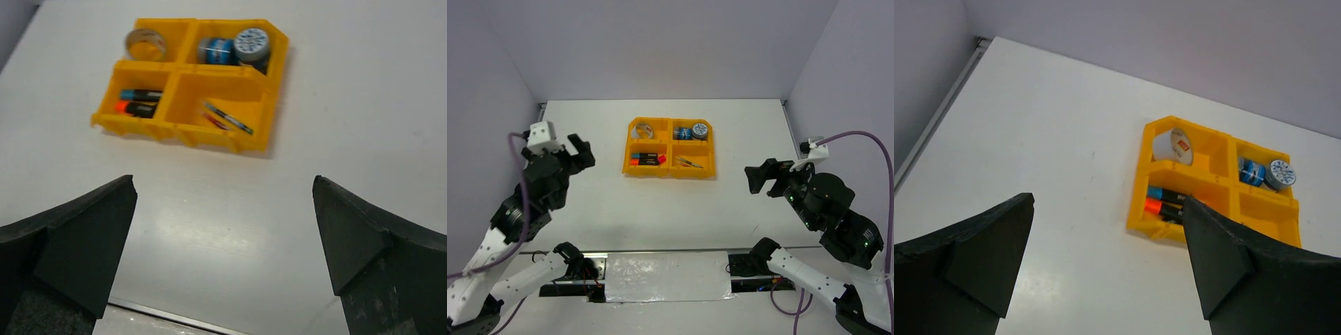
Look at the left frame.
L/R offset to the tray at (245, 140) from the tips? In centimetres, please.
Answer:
2.0 centimetres right.
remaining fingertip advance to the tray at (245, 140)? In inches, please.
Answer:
~9.7 inches.
